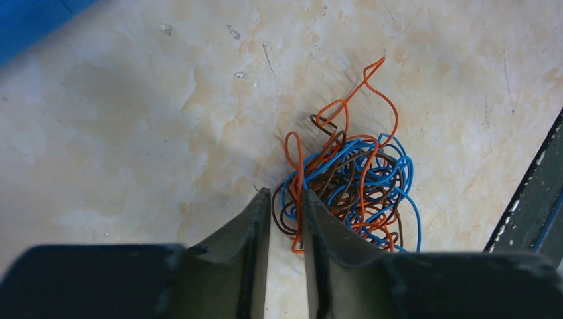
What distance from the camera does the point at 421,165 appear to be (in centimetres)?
24.5

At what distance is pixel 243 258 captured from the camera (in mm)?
75

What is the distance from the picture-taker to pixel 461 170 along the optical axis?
10.44 inches

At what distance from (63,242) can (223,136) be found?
102mm

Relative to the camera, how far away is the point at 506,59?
0.900 feet

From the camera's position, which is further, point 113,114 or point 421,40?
point 421,40

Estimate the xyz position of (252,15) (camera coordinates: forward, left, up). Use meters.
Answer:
(0.176, 0.021, 0.089)

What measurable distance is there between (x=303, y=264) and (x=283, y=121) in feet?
0.340

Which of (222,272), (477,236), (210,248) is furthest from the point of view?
(477,236)

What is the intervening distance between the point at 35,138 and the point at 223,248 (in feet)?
0.429

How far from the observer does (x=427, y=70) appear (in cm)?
23.6

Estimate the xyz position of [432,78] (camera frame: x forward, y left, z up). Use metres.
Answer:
(0.239, -0.123, 0.068)

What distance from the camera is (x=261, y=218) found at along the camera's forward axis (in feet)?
0.380

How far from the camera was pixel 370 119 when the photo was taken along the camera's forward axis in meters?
0.219

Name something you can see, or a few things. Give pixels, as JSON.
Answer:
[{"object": "cables", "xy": [352, 179]}]

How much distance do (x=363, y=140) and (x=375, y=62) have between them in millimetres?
65

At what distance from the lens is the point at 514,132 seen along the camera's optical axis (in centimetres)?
29.1

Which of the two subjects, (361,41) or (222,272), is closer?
(222,272)
